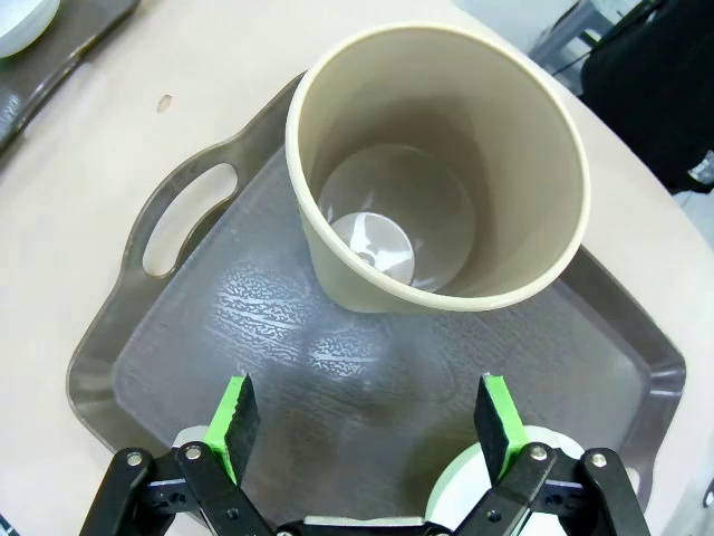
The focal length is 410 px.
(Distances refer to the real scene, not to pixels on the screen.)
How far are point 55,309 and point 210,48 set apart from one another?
9.03 inches

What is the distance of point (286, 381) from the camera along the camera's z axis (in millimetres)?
238

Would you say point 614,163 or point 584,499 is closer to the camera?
point 584,499

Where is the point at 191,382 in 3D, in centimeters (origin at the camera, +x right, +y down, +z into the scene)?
(-10.6, 6.5, 23.0)

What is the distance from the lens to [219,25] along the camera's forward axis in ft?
0.90

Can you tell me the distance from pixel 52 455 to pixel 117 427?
0.257ft

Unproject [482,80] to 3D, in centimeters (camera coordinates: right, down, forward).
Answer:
(4.0, -6.6, 12.1)

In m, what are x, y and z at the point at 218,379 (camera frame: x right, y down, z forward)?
(-0.089, 0.063, 0.233)

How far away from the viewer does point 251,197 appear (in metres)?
0.25

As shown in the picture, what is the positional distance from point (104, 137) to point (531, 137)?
11.28 inches

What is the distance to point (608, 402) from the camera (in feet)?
0.88

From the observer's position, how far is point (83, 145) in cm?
24.6

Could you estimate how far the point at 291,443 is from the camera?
0.23 m

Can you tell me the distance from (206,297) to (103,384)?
0.09 metres

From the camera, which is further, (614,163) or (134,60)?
(614,163)

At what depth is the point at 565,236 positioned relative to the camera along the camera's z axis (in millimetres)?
107

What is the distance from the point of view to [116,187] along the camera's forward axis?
0.804 feet

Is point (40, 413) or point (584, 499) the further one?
point (40, 413)

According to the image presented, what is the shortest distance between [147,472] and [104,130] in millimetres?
272

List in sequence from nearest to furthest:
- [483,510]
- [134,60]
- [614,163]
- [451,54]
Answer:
[483,510] < [451,54] < [134,60] < [614,163]

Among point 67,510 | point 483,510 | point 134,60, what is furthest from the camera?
point 134,60

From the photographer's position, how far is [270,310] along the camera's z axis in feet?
0.80

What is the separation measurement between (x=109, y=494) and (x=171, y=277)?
0.605 feet
